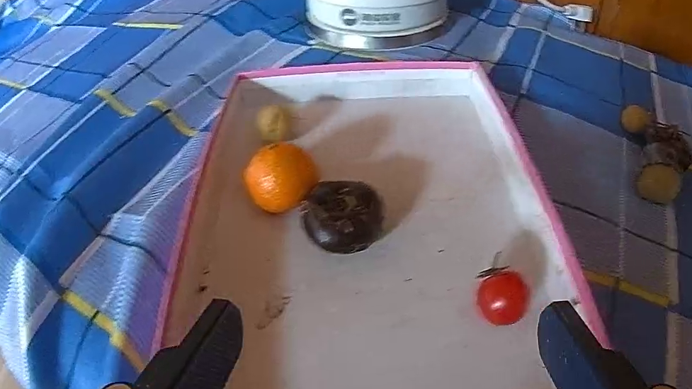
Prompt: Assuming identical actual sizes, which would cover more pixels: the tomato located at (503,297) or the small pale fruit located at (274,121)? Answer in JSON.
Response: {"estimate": "the tomato"}

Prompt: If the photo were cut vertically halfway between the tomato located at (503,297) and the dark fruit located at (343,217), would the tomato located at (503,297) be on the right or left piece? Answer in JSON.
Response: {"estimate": "right"}

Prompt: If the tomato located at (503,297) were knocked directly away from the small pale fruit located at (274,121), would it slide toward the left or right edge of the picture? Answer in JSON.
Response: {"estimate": "right"}

